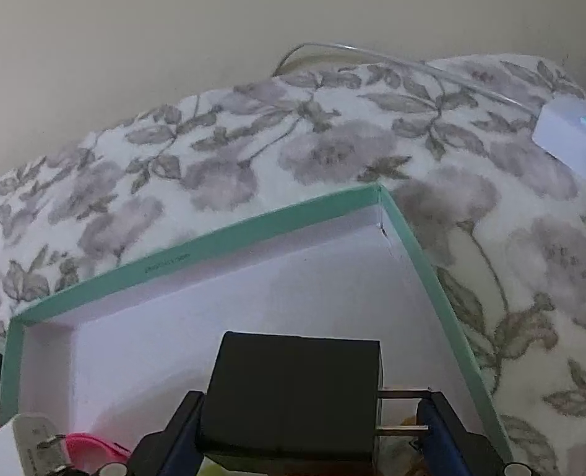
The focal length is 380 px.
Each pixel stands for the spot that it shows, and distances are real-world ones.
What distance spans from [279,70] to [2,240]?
0.319 metres

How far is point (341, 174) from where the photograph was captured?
0.774 ft

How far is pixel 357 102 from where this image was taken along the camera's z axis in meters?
0.284

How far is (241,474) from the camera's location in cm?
13.7

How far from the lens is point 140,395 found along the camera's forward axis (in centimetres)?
16.9

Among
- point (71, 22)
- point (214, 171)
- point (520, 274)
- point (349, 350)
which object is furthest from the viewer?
point (71, 22)

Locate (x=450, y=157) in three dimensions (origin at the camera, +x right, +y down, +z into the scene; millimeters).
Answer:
(101, -55, 229)

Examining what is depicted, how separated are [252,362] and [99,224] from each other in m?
0.206

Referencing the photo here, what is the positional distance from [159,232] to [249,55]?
212mm

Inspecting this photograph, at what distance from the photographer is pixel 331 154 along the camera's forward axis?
0.815 feet

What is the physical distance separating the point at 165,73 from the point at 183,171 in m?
0.154

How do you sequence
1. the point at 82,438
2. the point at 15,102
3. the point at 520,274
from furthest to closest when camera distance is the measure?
the point at 15,102
the point at 520,274
the point at 82,438

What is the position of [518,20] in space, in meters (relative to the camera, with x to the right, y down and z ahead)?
(0.226, -0.239, 0.300)

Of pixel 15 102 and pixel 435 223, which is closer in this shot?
pixel 435 223

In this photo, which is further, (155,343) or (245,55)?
(245,55)

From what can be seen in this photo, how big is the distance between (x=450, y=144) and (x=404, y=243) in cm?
10.9

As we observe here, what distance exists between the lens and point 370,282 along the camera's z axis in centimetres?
18.3

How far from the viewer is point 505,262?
0.177 meters

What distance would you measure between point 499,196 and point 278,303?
0.471 feet

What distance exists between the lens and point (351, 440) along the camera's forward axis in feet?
0.288

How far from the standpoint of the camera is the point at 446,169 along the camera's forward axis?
223 millimetres

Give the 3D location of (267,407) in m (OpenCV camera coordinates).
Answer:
(-0.007, 0.046, 0.097)

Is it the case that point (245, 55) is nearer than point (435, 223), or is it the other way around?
point (435, 223)
